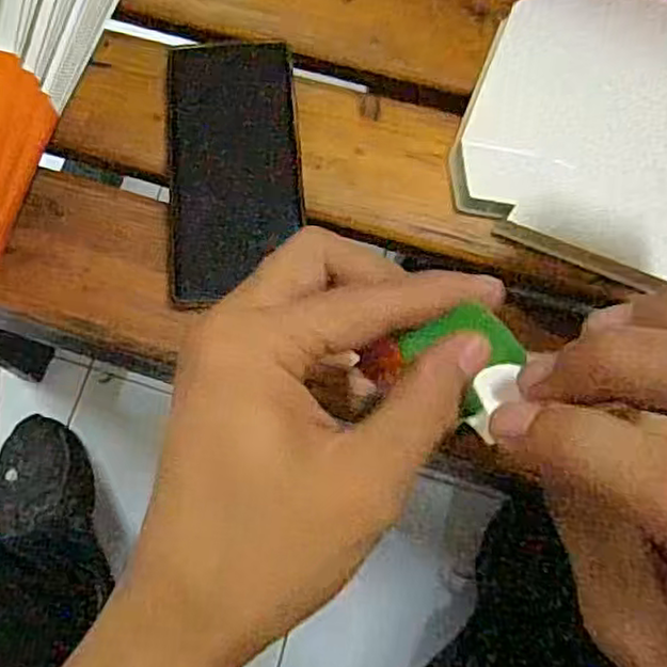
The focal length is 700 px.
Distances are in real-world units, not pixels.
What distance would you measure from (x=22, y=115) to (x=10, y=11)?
52mm

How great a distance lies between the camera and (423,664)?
0.751 metres

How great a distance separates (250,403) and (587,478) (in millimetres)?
76

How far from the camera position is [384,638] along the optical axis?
2.511 ft

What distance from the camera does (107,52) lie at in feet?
1.356

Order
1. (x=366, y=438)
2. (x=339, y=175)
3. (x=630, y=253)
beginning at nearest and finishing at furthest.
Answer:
1. (x=366, y=438)
2. (x=630, y=253)
3. (x=339, y=175)

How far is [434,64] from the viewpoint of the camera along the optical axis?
43.3cm

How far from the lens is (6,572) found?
0.371m

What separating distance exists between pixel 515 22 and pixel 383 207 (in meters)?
0.143

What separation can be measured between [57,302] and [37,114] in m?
0.105

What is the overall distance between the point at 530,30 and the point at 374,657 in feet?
2.017

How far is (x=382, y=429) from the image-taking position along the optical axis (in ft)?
0.625

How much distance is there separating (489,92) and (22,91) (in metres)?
0.263

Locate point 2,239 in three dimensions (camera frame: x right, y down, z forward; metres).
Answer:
(-0.183, -0.052, 0.361)

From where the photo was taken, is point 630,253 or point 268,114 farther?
point 268,114

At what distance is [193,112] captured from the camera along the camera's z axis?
0.405 m

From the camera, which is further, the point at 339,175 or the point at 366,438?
the point at 339,175

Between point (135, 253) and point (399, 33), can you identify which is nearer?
point (135, 253)

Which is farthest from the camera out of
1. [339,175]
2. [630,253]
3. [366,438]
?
[339,175]

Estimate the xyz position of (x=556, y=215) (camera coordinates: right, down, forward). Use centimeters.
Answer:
(11.5, -6.4, 38.3)

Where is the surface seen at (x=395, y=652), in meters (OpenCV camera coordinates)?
(0.055, 0.314, 0.760)

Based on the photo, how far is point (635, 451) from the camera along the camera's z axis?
14.9 cm

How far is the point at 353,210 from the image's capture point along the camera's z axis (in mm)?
399
